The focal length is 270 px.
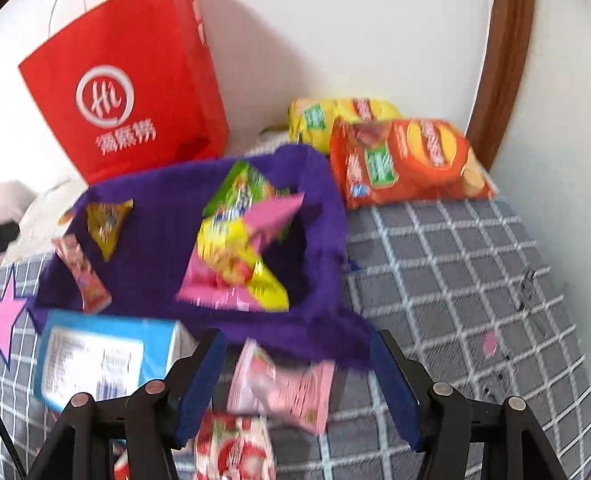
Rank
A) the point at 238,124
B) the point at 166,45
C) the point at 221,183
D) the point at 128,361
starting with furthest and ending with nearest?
the point at 238,124 > the point at 221,183 > the point at 166,45 > the point at 128,361

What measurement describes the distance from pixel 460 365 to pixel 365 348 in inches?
3.41

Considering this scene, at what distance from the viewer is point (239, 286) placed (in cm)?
21.3

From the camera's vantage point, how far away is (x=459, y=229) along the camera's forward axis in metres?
0.262

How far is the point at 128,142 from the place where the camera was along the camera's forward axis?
0.292 metres

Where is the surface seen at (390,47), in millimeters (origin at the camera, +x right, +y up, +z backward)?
(146, 306, -332)

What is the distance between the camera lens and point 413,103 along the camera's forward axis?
41.3 cm

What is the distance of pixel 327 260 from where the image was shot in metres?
0.212

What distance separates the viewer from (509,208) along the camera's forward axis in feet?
0.922

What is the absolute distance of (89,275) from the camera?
9.30 inches

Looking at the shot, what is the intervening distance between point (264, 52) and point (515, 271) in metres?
0.431

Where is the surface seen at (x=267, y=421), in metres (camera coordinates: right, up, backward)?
(-0.021, -0.131, -0.166)

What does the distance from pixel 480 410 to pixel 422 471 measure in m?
0.033

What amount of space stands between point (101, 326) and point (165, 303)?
76mm

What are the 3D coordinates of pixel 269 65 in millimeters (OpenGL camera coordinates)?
(-39, 265, -351)

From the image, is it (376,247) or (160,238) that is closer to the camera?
(376,247)

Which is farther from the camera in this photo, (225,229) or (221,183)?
(221,183)

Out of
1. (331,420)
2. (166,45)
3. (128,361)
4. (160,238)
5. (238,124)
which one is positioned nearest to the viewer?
(128,361)

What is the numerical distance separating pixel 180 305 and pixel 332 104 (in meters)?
0.307

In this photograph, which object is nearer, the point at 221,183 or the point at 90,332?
the point at 90,332

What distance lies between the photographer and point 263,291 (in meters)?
0.207

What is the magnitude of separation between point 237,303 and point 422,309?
0.515 feet

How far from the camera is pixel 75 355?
0.144 metres
